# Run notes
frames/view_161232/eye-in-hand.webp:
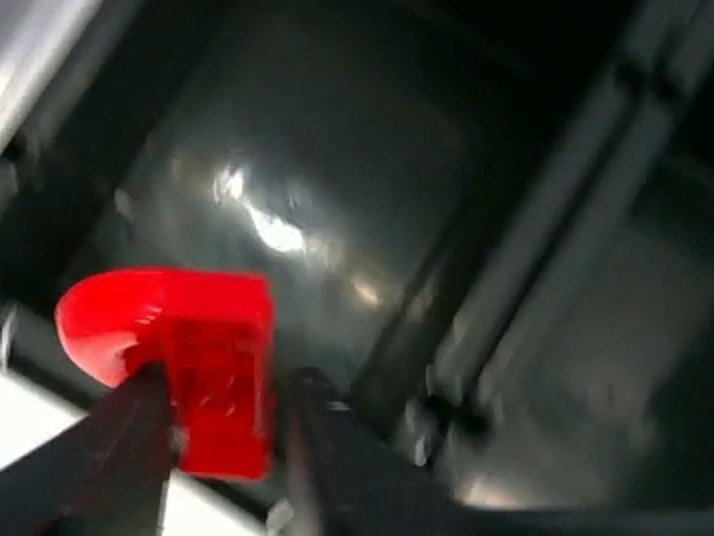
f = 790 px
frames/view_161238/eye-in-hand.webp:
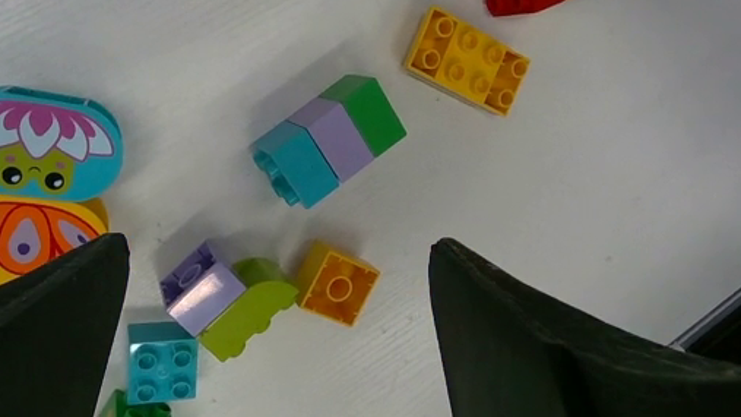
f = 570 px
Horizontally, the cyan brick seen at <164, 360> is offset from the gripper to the left.
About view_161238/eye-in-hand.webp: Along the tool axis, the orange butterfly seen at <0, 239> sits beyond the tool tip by 4 centimeters.
